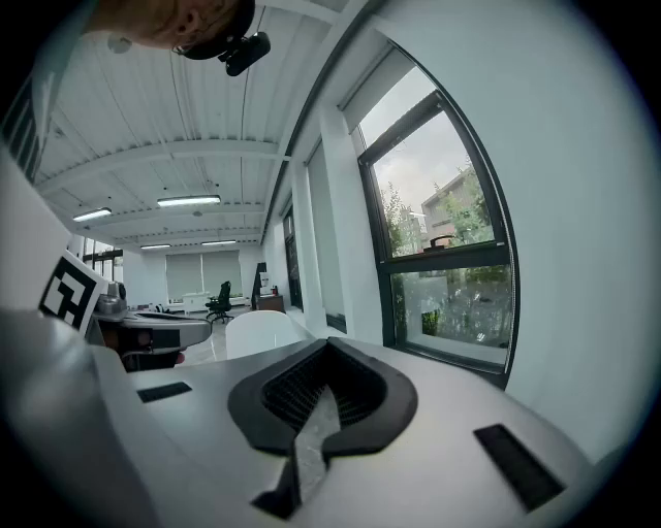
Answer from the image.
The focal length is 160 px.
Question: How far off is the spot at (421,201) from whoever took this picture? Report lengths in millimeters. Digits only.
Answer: 795

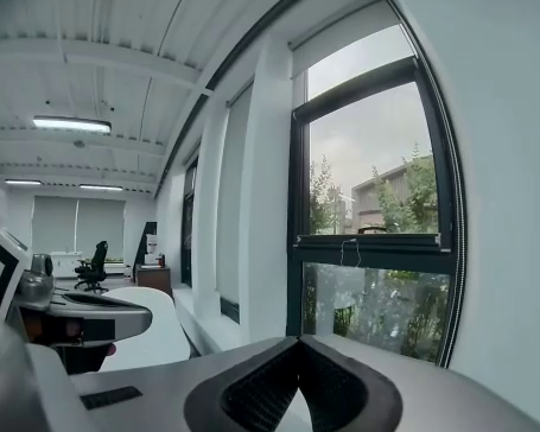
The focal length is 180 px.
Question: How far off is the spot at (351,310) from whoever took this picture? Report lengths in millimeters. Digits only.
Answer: 743

